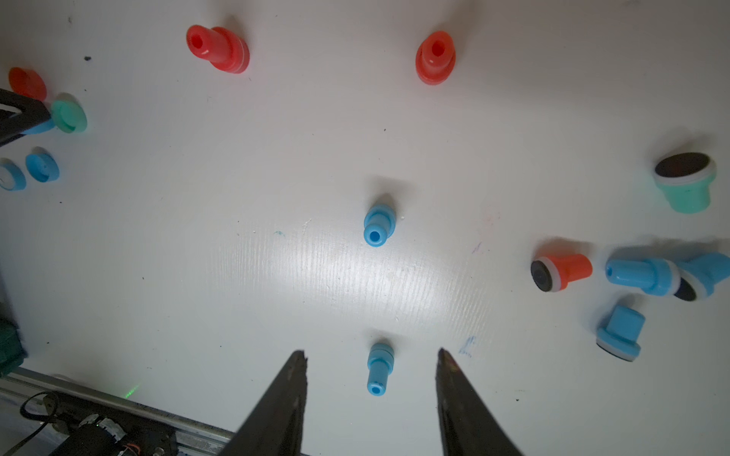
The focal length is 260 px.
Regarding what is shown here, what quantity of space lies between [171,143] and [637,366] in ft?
1.496

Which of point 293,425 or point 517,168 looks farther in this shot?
point 517,168

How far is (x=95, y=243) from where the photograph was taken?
267 mm

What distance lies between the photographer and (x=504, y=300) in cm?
22.9

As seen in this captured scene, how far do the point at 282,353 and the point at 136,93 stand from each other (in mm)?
264

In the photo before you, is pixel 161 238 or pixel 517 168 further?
pixel 161 238

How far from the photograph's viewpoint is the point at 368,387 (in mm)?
232

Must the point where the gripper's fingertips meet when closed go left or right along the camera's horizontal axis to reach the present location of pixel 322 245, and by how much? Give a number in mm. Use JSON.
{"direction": "left", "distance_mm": 44}

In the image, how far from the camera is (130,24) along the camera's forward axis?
7.86 inches

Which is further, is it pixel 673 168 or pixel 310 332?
pixel 310 332

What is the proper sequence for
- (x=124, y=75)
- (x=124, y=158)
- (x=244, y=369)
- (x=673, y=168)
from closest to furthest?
(x=673, y=168)
(x=124, y=75)
(x=124, y=158)
(x=244, y=369)

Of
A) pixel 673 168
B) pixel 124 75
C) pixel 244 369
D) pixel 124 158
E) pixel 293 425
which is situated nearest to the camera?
pixel 293 425

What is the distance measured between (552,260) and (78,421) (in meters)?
0.622

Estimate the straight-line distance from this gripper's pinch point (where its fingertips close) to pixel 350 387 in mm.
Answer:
223

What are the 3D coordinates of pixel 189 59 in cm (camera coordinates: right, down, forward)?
(-14.3, -12.2, 20.2)

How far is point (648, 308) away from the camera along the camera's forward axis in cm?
21.4

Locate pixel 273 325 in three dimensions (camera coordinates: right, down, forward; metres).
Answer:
(-0.102, 0.100, 0.271)

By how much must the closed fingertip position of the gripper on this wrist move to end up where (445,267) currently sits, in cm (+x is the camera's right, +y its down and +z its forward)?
(6.6, -1.5, 13.2)

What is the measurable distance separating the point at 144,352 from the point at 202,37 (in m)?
0.337

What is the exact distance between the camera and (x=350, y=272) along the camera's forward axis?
24.1 centimetres

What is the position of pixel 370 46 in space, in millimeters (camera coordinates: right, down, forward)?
(0, -119, 184)

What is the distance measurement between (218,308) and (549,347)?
0.332 metres

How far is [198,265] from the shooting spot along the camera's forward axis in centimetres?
25.9

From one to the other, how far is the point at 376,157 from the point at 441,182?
55mm

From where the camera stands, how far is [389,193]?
0.213 metres

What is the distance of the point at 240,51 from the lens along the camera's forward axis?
18.6 centimetres

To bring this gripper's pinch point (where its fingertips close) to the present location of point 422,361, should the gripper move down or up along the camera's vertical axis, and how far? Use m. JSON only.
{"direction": "down", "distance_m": 0.080}
